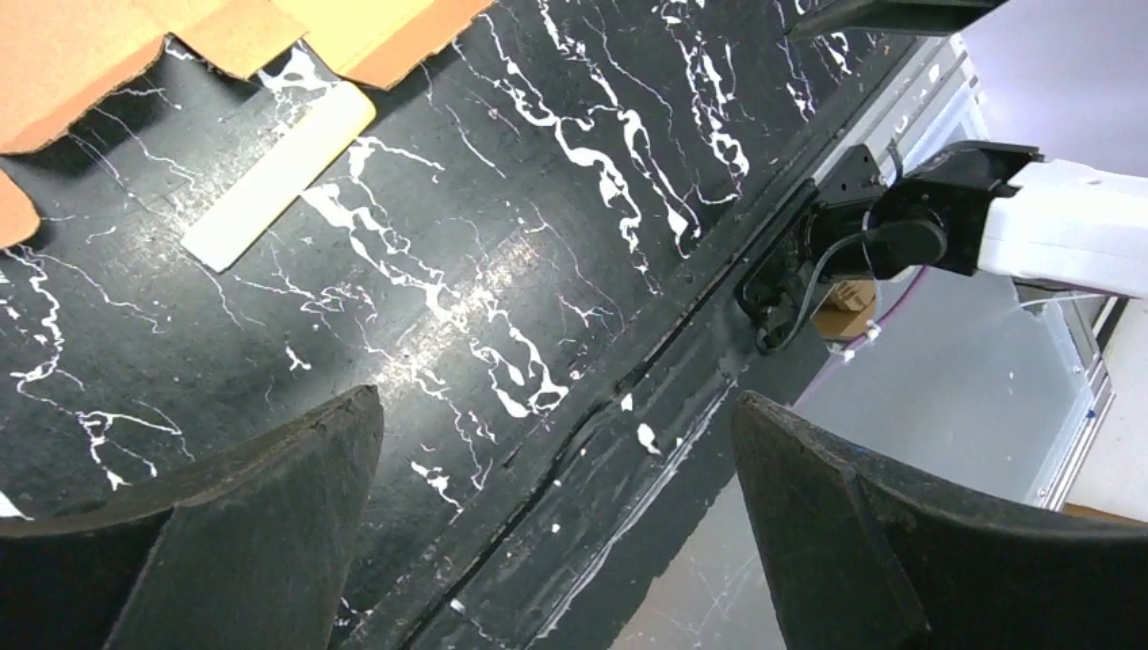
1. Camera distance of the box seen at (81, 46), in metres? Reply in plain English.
The box seen at (81, 46) appears at a camera distance of 0.26 m.
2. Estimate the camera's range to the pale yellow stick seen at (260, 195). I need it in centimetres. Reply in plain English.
The pale yellow stick seen at (260, 195) is at a depth of 29 cm.
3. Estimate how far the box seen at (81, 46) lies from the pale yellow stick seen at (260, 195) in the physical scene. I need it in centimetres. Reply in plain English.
The vector from the pale yellow stick seen at (260, 195) to the box seen at (81, 46) has a length of 9 cm.
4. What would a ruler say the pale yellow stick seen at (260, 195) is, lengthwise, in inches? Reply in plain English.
A ruler laid along the pale yellow stick seen at (260, 195) would read about 5 in.
